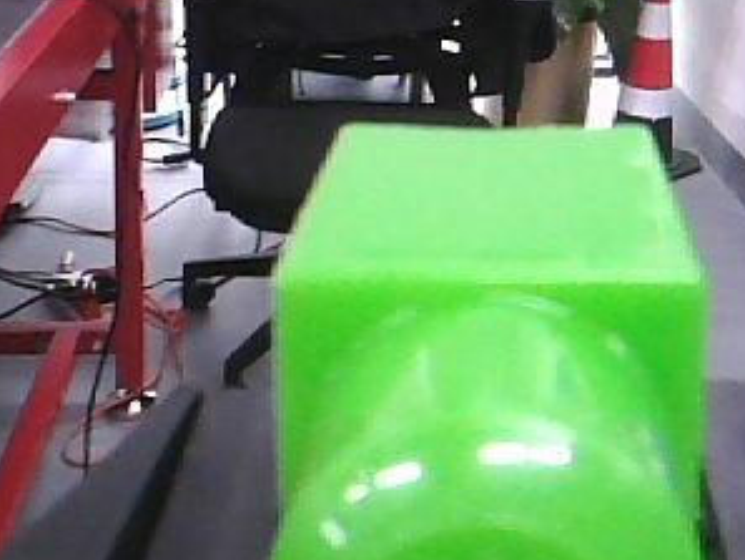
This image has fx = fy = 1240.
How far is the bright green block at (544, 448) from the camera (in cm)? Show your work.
True span ≈ 3.1 cm
Edge pixels: (279, 448), (703, 448)
Apparent span = 703 - 279 = 424 px
Distance from the camera = focal length · true span / apparent span = 1240 · 3.1 / 424 = 9.1 cm
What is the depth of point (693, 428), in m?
0.091
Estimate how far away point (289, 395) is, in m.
0.091
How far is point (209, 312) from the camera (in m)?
2.210
